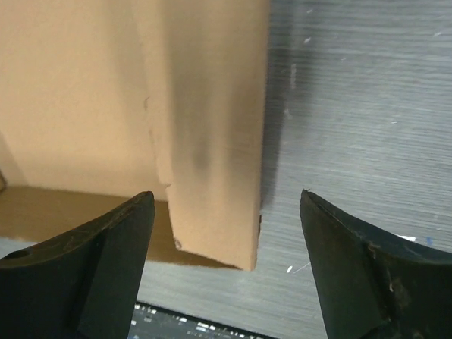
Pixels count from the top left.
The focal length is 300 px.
How far is the box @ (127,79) beyond where the jaws currently end, along the gripper axis in mm? No need to be exact. Format: JSON
Answer: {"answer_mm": 108}
Q: lateral offset of the box from the end effector's fingertips. I need it in mm. No need to be exact. Format: JSON Positive means right.
Answer: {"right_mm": -74}
